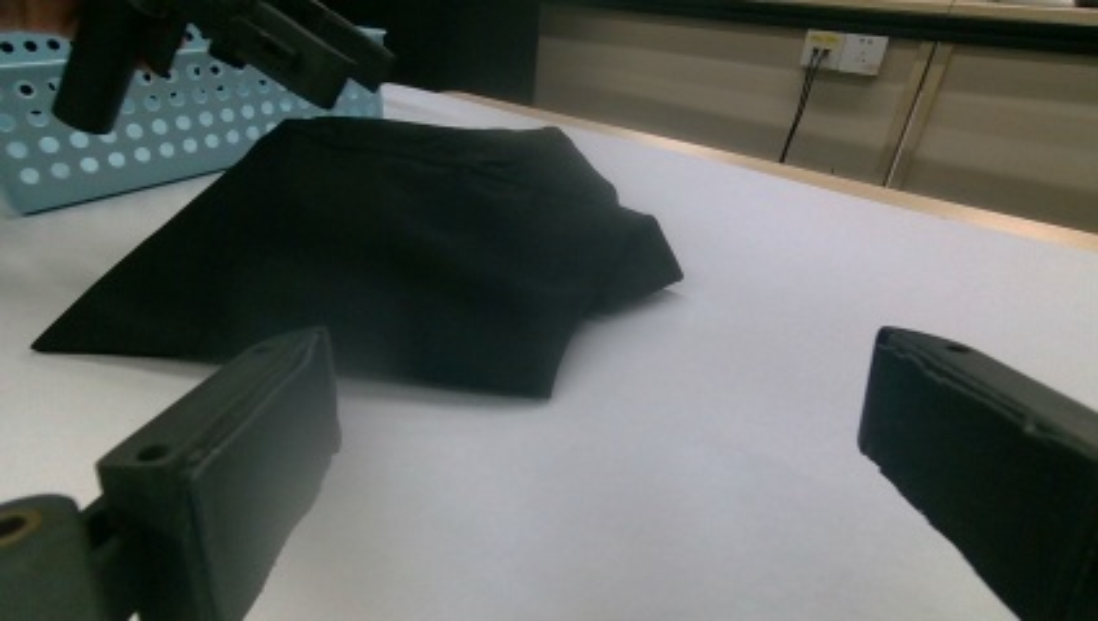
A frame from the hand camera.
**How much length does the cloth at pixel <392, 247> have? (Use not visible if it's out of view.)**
It comes to about 239 mm.

